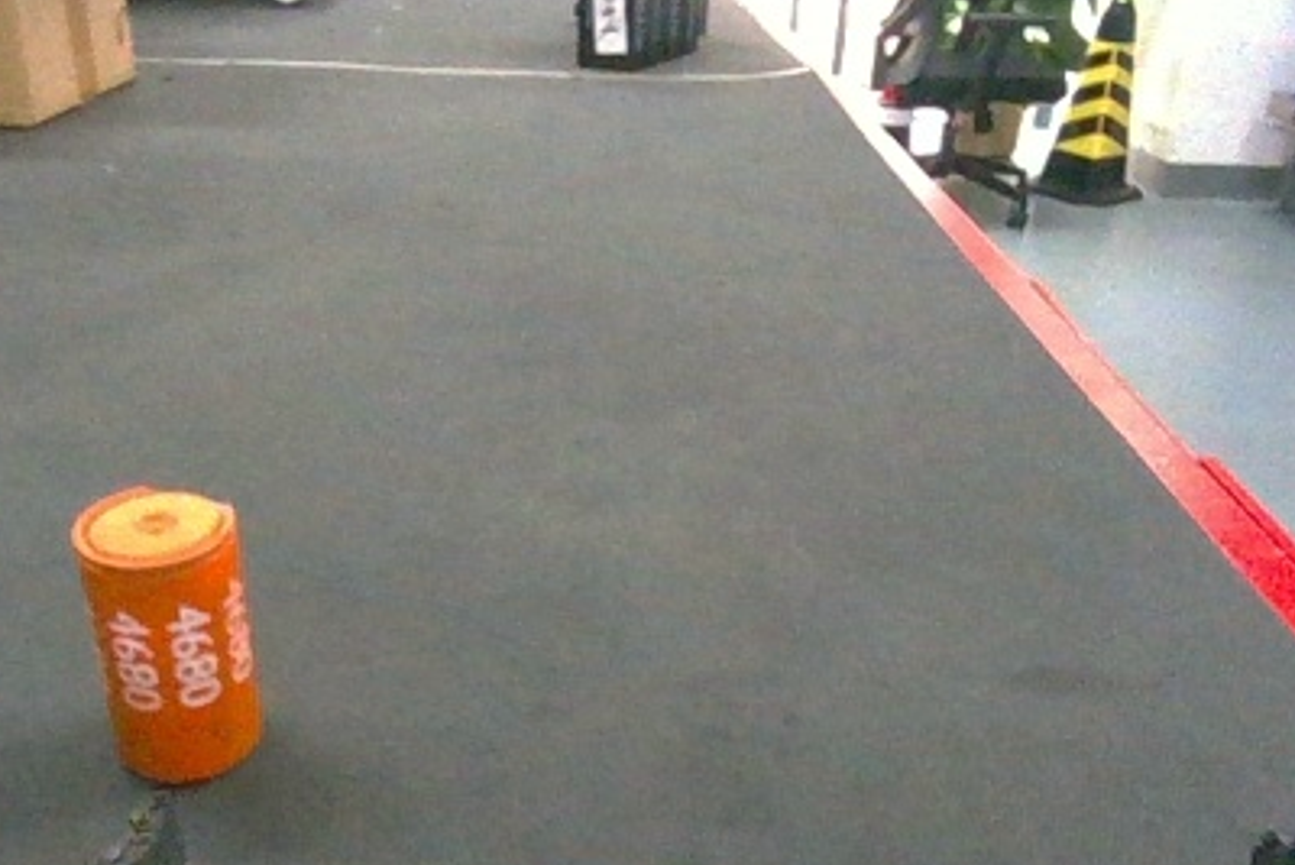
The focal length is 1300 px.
The actual length of the orange cap at <169, 639> is close to 8.9 centimeters.
The orange cap at <169, 639> lies at roughly 36.4 centimeters from the camera.
Width-wise, the orange cap at <169, 639> comes in at 4.2 centimeters.
